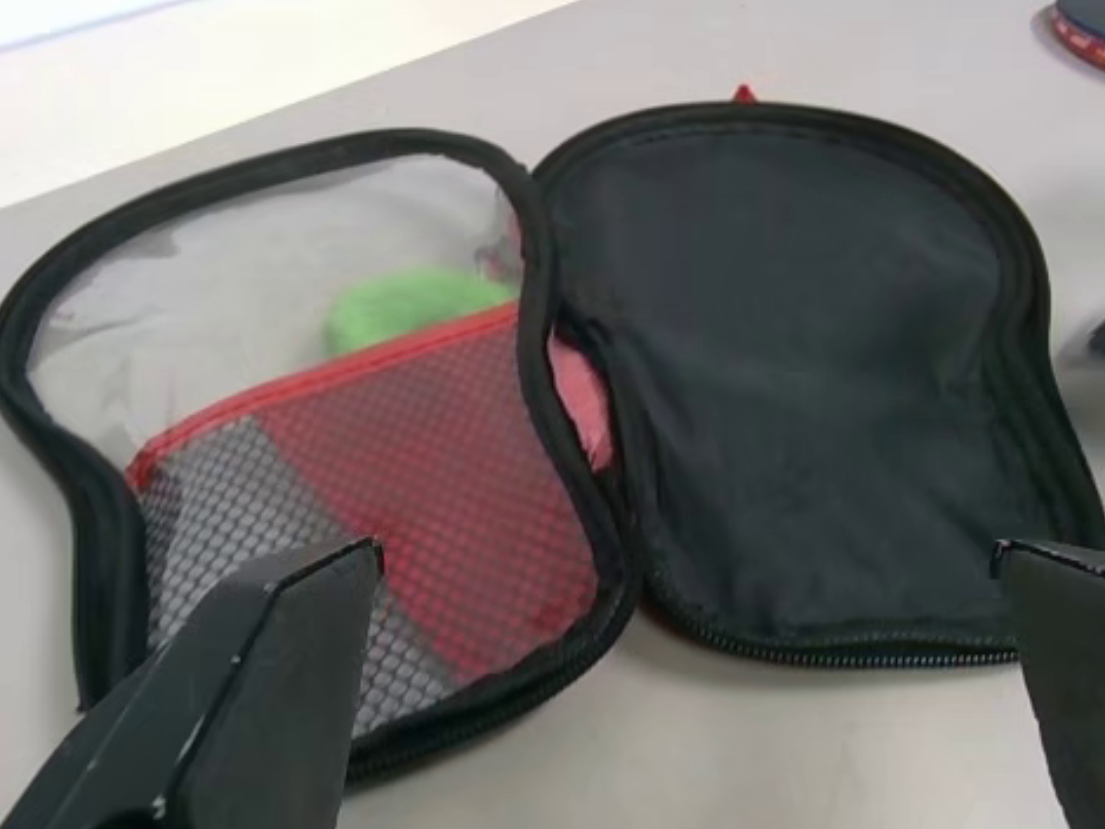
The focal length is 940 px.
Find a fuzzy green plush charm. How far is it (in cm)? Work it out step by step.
Position in the image: (392, 307)
Edges: (323, 328), (482, 277)
Span in the image = √((482 - 323)² + (328 - 277)²) = 167 px
Actual span ≈ 5.3 cm
Distance from the camera = focal length × actual span / span in the image = 940 × 5.3 / 167 = 29.8 cm
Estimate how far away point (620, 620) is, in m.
0.21
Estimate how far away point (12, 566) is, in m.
0.22
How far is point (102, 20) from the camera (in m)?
0.55
